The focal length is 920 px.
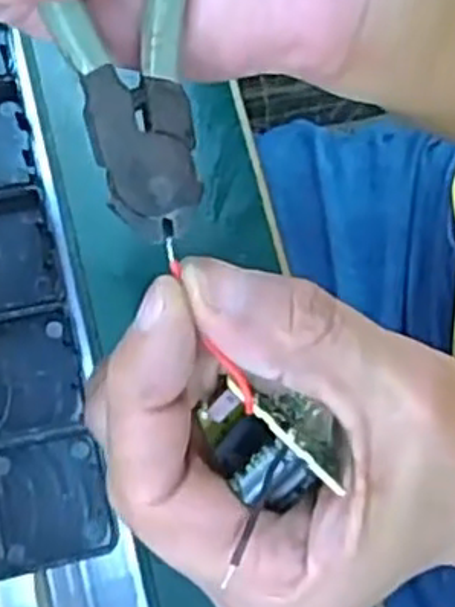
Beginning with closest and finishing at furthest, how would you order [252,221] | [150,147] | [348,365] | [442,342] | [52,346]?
[150,147], [348,365], [52,346], [252,221], [442,342]

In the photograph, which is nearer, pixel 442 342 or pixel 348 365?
pixel 348 365

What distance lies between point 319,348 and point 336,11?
0.074 m

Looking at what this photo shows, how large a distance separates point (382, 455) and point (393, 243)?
0.369 metres

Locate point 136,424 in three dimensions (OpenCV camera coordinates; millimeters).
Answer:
(-19, 26, 198)

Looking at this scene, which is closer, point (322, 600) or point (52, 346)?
point (322, 600)

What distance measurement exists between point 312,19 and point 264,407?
87 mm

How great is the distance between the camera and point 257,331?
203 mm

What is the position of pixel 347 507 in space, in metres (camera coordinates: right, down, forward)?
(0.028, 0.047, 0.219)

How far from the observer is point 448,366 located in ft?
0.761

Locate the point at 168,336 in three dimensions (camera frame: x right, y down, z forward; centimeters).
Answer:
(-1.2, 0.7, 19.6)

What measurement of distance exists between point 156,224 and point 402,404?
7.3cm

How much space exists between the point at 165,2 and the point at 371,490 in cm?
12.1

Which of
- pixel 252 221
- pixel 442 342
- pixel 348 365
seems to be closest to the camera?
pixel 348 365

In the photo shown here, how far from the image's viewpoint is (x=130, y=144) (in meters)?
0.189

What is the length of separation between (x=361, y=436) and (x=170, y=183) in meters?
0.076

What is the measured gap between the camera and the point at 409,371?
217 mm

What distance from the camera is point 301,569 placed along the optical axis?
0.705 feet

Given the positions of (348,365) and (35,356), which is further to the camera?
(35,356)

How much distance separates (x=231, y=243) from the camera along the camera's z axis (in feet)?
1.330

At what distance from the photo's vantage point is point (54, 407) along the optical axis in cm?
32.3

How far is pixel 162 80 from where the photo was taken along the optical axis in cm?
18.8

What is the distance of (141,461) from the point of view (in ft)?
0.657
